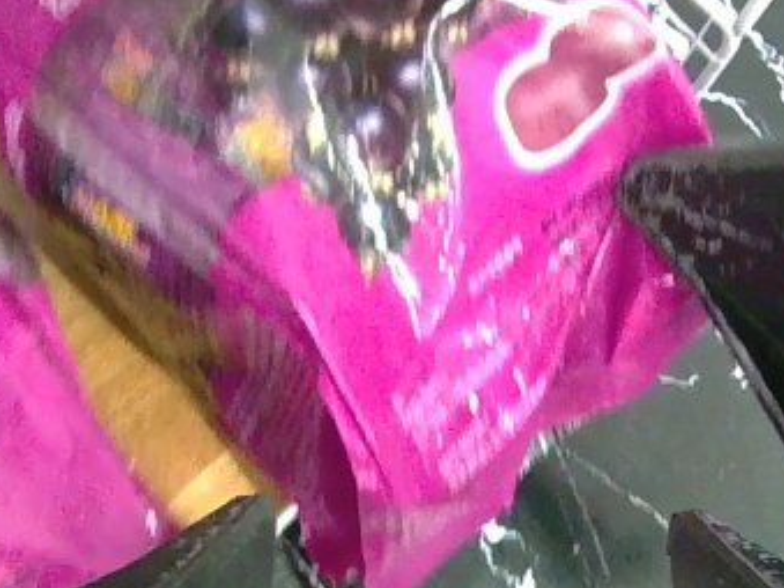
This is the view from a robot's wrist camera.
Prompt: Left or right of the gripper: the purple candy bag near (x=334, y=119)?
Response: Left

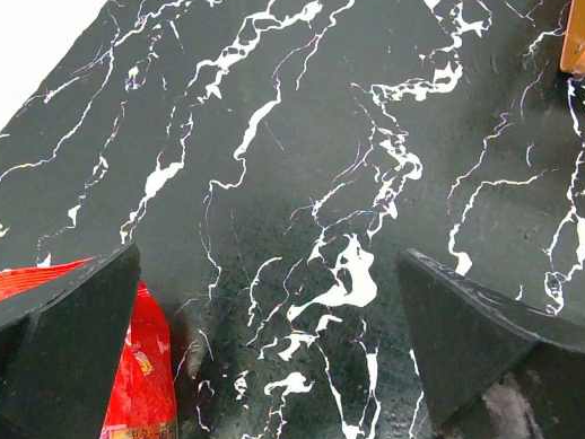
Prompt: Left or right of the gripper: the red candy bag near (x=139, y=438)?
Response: Left

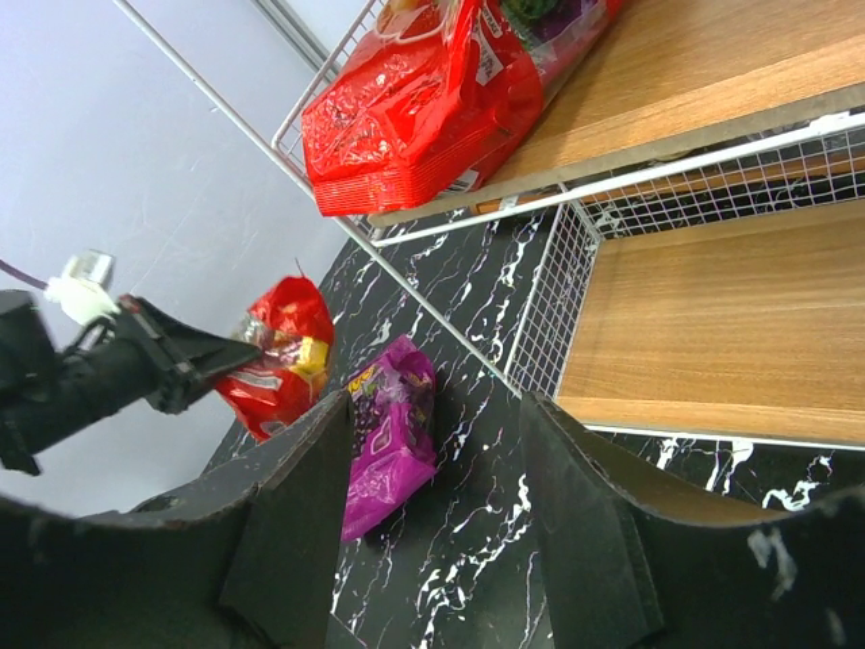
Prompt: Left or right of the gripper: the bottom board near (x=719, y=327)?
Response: Right

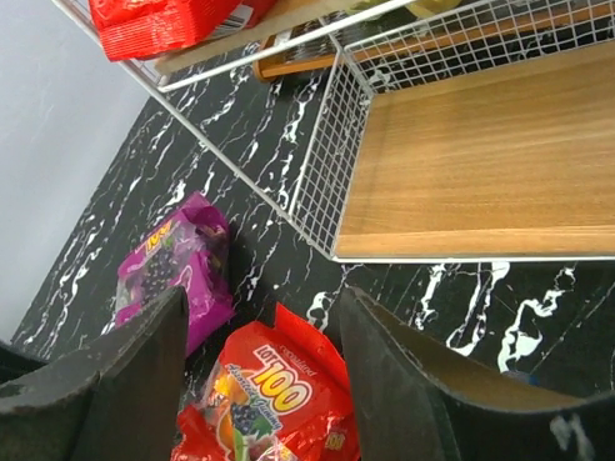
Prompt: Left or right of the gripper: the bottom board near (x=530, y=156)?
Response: Right

